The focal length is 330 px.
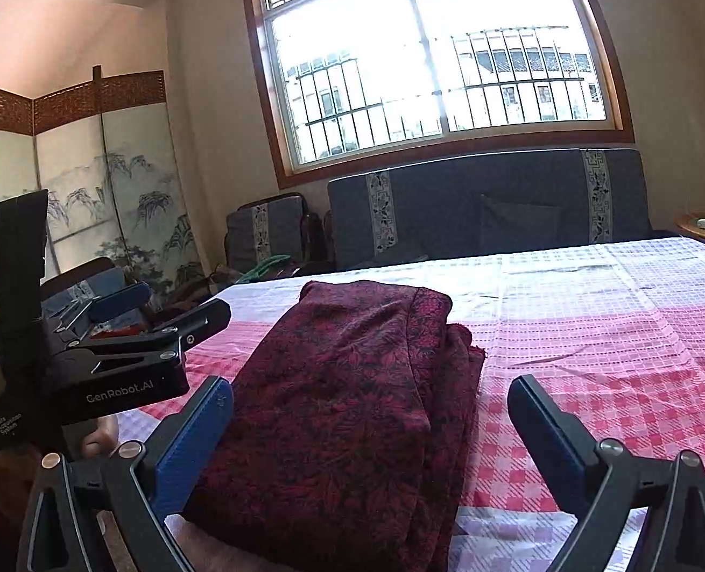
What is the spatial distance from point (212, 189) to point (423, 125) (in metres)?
1.386

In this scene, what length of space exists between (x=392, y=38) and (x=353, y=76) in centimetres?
31.8

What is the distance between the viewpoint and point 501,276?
0.628m

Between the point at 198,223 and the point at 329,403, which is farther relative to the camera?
the point at 198,223

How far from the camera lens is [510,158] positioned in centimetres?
115.1

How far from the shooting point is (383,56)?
1512mm

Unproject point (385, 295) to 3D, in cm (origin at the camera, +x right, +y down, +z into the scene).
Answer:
(3.4, 1.0, 34.9)

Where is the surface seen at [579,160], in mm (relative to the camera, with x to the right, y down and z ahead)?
(861, -486, 1004)

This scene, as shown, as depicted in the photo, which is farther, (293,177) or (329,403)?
(293,177)

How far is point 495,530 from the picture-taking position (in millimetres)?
183

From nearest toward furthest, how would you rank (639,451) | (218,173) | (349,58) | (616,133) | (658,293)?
(639,451)
(658,293)
(616,133)
(349,58)
(218,173)

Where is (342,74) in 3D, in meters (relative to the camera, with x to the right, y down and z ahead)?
(-0.079, -1.222, 1.668)

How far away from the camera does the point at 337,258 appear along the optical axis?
1.651 meters

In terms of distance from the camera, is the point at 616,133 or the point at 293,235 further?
the point at 293,235

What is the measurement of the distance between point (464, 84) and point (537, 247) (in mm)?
917

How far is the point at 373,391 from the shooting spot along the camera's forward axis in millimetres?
242

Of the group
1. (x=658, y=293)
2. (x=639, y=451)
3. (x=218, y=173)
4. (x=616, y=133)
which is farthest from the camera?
(x=218, y=173)

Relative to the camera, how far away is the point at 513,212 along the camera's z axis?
3.800ft

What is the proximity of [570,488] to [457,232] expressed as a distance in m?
1.345

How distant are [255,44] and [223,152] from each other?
2.389 feet

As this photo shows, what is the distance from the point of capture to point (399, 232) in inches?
57.88

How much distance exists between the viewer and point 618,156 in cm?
91.5

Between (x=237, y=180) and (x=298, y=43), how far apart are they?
0.963 meters
